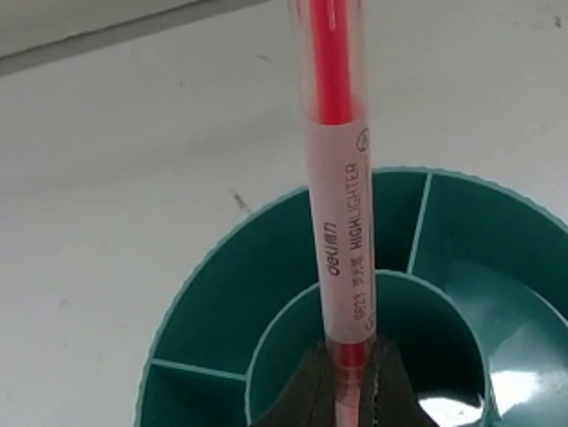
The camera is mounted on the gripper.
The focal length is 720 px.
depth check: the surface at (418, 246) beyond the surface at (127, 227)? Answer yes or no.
no
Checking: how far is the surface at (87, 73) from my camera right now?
roughly 41.1 centimetres
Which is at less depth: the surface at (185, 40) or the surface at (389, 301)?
the surface at (389, 301)
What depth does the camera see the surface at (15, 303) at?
roughly 36.2 centimetres
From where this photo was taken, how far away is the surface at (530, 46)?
roughly 33.8 centimetres
